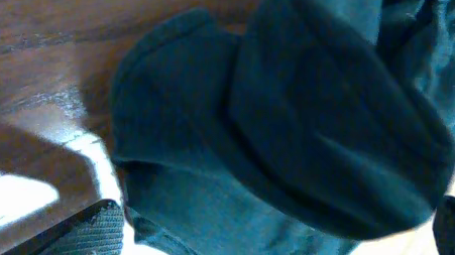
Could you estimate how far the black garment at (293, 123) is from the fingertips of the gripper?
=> ~0.03 metres
